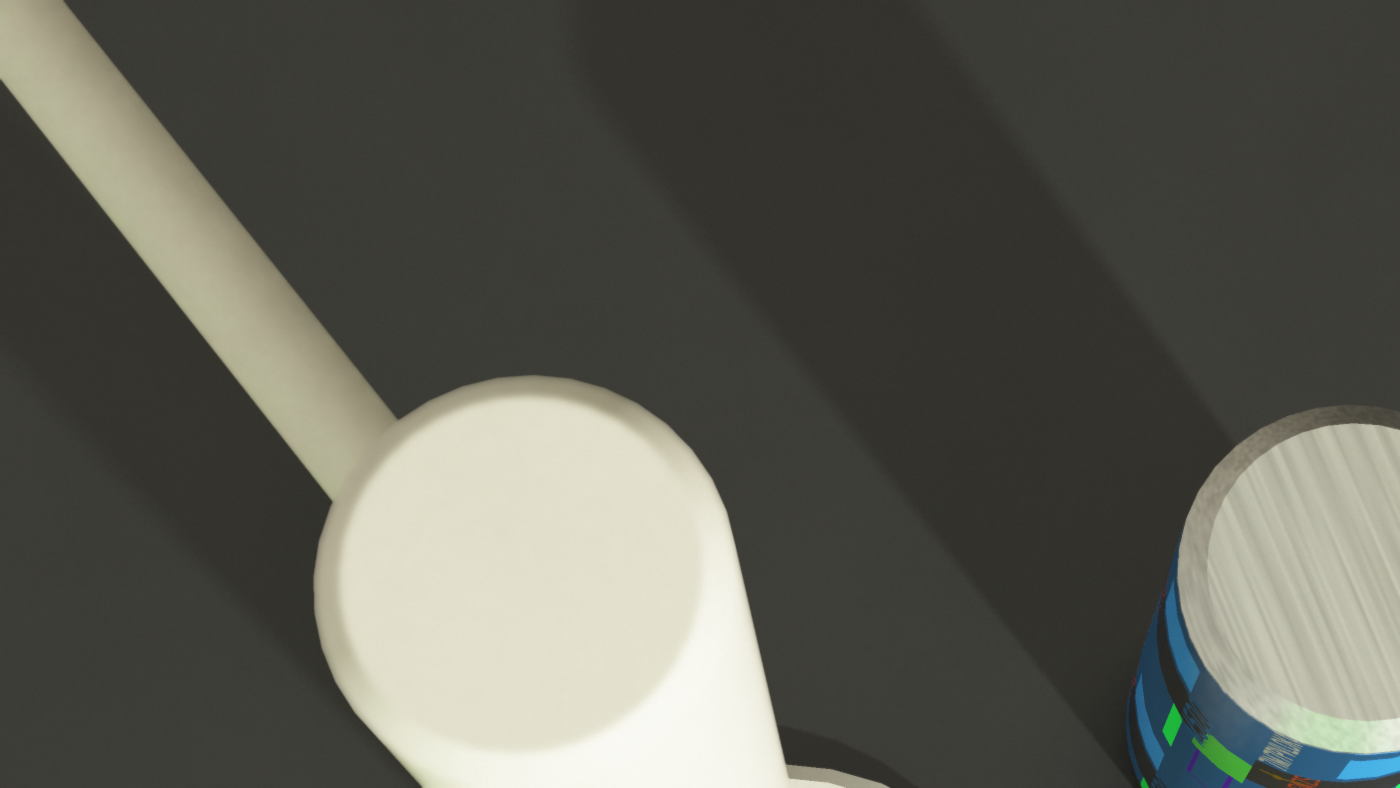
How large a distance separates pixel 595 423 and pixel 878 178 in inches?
17.26

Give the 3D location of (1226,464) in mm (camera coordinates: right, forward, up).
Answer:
(79, 493, -11)

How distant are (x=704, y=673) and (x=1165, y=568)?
0.42 meters

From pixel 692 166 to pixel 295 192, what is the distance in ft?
0.26

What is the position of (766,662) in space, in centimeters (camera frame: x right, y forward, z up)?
(1.3, 62.3, -5.1)

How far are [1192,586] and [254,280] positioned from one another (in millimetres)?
205

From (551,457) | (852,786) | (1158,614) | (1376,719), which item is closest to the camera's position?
(551,457)

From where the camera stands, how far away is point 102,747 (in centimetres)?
62.6

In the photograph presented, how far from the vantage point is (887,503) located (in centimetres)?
63.0

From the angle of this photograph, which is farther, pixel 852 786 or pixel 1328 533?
pixel 852 786

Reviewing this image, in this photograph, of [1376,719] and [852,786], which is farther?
[852,786]

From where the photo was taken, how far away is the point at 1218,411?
631mm

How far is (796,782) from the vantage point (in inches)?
23.71

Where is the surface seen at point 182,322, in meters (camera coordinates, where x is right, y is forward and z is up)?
(-0.102, 0.649, 0.014)

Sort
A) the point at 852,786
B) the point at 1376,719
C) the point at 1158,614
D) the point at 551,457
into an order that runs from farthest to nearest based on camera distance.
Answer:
the point at 852,786, the point at 1158,614, the point at 1376,719, the point at 551,457

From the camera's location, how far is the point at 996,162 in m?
0.65

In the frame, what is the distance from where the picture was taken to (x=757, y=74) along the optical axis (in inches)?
25.81

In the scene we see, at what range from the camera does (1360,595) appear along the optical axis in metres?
0.48

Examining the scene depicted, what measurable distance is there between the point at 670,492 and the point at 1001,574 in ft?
1.37

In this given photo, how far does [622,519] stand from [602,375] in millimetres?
429

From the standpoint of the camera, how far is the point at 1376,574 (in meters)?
0.48

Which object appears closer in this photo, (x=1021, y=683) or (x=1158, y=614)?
(x=1158, y=614)

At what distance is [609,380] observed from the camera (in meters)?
0.64
